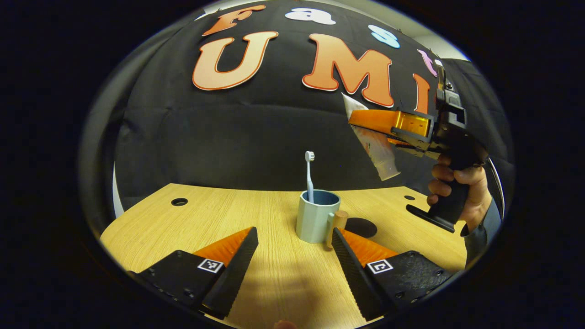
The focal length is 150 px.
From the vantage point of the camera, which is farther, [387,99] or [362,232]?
[387,99]

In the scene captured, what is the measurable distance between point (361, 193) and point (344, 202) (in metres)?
0.130

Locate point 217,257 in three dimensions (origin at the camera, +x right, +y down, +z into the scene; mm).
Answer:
(-57, 76, 79)

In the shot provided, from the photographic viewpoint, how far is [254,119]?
42.9 centimetres

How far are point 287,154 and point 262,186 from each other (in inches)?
6.45

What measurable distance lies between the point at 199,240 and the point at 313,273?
232mm

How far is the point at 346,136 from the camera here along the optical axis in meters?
0.485

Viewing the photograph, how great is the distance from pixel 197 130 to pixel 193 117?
0.186ft

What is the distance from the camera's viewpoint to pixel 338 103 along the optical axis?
436mm

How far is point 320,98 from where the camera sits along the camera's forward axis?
16.68 inches

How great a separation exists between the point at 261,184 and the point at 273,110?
0.294 meters

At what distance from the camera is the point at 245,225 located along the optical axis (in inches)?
12.06

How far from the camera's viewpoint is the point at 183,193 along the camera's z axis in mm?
405

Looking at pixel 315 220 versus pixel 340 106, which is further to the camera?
pixel 340 106

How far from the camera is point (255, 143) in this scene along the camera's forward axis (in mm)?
460

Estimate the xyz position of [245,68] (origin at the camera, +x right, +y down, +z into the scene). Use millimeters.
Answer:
(-156, -373, 356)

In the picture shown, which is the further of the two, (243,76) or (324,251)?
(243,76)

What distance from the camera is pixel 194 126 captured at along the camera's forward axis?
0.409 m

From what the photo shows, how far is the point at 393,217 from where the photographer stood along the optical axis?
1.177ft

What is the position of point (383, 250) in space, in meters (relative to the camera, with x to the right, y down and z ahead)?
(0.072, 0.074, 0.082)

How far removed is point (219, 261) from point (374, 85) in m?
0.653
